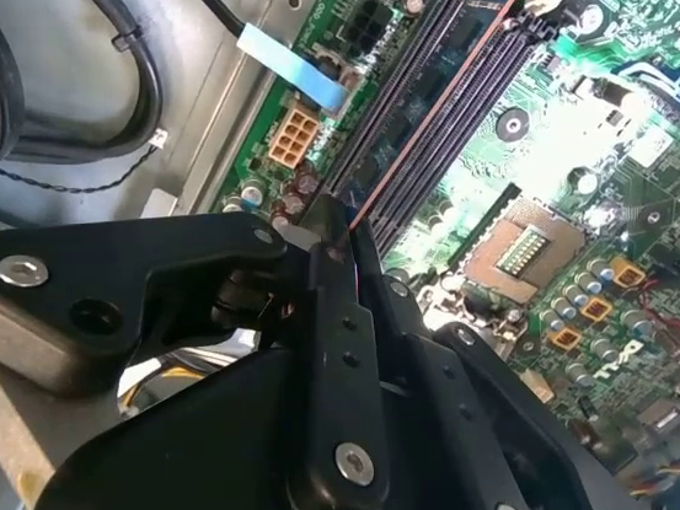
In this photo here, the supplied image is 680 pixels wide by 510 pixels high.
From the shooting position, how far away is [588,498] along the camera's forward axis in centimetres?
7.8

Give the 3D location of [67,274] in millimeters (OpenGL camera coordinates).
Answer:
(-41, -3, -71)

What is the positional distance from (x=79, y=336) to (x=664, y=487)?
0.794 feet

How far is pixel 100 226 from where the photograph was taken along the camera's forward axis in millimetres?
84

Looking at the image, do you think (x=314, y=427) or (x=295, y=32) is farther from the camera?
(x=295, y=32)

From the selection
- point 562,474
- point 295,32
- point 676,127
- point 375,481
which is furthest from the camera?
point 676,127

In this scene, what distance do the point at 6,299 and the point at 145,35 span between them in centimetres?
12.8

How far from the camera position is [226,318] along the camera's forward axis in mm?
105

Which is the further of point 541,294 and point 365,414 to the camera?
point 541,294

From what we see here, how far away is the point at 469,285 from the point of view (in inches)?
8.08

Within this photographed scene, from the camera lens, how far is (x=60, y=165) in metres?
0.18

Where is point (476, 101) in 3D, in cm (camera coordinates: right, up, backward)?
(4.5, 5.1, -16.1)

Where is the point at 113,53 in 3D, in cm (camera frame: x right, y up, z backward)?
(-7.9, 7.0, -16.3)

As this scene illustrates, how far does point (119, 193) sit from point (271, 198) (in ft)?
0.20

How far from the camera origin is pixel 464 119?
16.4 cm

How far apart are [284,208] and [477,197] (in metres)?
0.07

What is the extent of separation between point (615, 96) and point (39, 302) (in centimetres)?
18.3

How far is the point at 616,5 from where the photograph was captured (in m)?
0.15

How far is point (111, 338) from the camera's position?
0.07 metres

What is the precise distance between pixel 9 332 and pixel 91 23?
5.40 inches

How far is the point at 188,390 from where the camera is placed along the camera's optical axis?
2.87 inches

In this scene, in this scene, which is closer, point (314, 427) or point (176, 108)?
point (314, 427)

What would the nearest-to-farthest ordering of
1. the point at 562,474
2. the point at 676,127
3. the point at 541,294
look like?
the point at 562,474, the point at 676,127, the point at 541,294
